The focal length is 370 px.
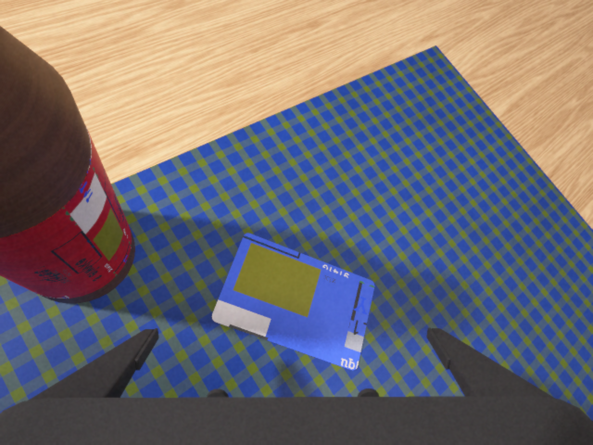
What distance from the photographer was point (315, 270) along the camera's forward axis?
0.222m

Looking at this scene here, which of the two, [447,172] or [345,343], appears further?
[447,172]

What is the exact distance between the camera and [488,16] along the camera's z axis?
1.210ft

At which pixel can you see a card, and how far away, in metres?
(296, 301), 0.212 metres

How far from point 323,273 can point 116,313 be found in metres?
0.114

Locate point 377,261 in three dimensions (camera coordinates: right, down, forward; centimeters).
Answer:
(5.2, 2.5, 23.6)

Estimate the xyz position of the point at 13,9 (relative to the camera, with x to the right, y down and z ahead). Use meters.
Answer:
(-0.180, -0.135, 0.235)

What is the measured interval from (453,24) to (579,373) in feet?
1.005

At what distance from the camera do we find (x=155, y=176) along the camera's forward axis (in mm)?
218

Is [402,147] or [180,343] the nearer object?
[180,343]

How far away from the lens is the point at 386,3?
335mm

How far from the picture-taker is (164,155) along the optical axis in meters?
0.226

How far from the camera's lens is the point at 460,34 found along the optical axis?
34.6 cm

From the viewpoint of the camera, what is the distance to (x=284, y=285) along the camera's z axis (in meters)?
0.214

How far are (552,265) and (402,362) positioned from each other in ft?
0.481

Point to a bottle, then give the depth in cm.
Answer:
[54,188], 9.6 cm

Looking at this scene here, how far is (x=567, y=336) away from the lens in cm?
25.3

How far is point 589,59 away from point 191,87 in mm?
410

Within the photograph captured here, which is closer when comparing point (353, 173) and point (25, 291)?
point (25, 291)
